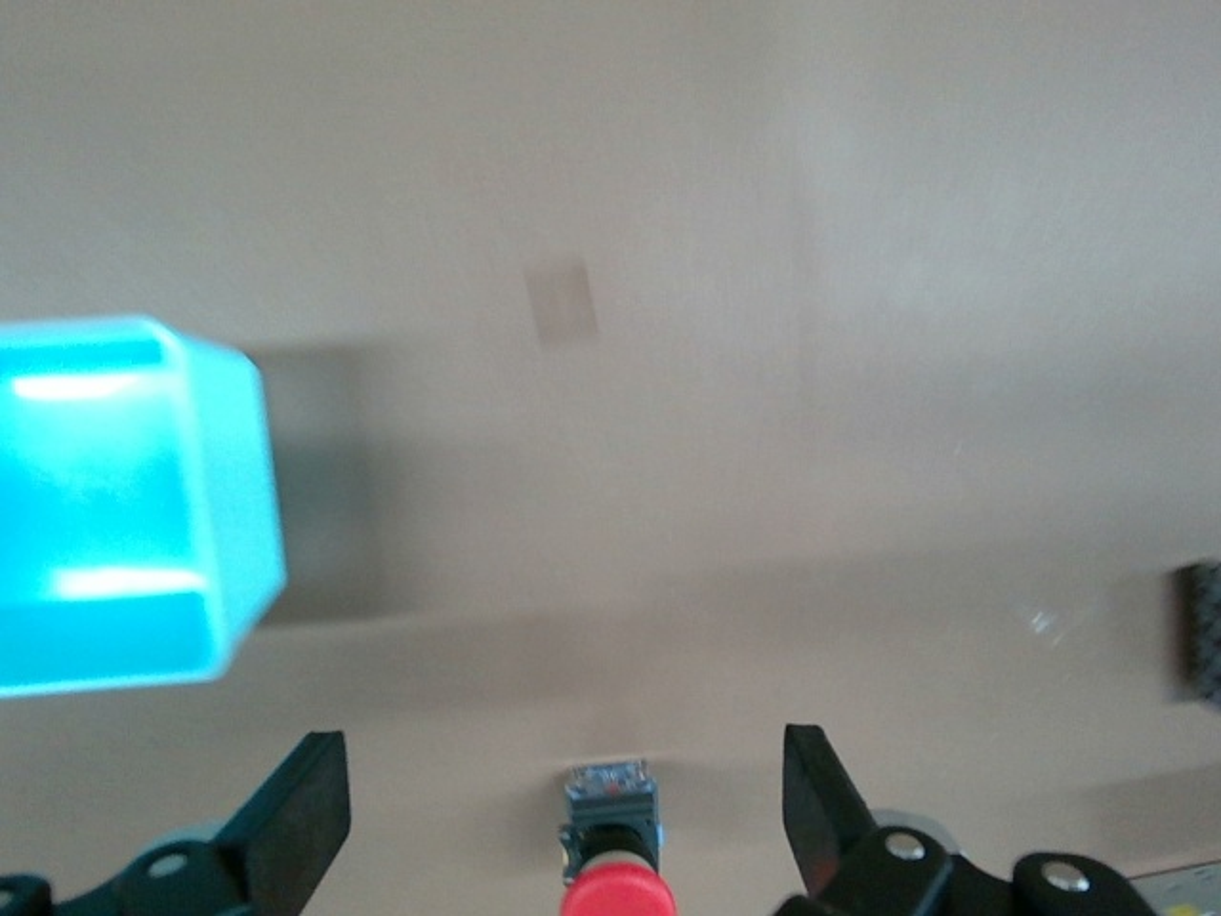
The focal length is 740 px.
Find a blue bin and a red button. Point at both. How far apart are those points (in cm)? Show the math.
Blue bin: pixel (142, 552), depth ≈ 28.9 cm
Red button: pixel (620, 888), depth ≈ 25.1 cm
Offset in the image plane ≈ 21.8 cm
Depth offset = 28.9 - 25.1 = 3.8 cm
Total distance = sqrt(offset in the image plane^2 + depth offset^2) = sqrt(21.8^2 + 3.8^2) = 22.1 cm
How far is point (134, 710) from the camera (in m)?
0.297
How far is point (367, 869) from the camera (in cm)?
31.4
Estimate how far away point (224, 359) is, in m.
0.249
